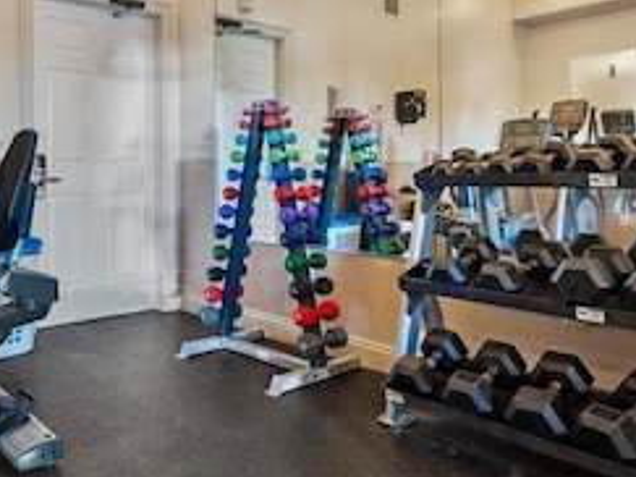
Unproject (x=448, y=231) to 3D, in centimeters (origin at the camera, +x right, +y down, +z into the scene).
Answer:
(51, -5, 286)

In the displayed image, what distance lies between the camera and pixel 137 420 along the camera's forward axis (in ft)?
8.08

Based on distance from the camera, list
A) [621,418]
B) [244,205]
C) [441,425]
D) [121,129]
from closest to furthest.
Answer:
1. [621,418]
2. [441,425]
3. [244,205]
4. [121,129]

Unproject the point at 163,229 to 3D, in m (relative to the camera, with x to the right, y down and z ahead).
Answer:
(-1.15, -0.07, 4.26)

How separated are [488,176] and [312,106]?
159 centimetres

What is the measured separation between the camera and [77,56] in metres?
3.69

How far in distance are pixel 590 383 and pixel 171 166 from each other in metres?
2.86

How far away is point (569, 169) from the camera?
217 centimetres

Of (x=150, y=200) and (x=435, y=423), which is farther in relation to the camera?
(x=150, y=200)

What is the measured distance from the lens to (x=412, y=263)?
2.60 meters

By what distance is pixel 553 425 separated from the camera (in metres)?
2.18

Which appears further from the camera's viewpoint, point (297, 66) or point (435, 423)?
point (297, 66)

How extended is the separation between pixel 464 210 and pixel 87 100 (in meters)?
2.44

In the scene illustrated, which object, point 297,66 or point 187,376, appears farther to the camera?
point 297,66

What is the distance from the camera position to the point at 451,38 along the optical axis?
9.74 ft

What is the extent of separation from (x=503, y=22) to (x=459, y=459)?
1.79 m

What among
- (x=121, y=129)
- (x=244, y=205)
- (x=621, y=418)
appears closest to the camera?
(x=621, y=418)

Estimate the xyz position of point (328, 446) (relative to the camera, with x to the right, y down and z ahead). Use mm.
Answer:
(-5, 752, 2404)

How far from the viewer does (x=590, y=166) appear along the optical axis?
2.12m

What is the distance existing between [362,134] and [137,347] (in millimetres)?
1716

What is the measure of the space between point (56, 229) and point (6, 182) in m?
1.29

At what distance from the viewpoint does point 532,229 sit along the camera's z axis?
2.70 metres

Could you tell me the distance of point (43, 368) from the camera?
9.76 feet
